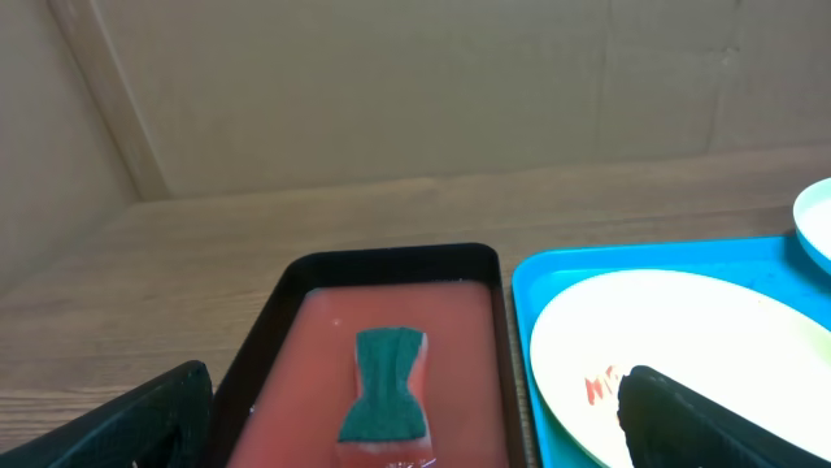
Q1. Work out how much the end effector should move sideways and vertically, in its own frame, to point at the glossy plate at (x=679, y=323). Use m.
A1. 0.192m right, 0.120m down

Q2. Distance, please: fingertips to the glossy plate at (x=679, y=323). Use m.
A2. approx. 0.287m

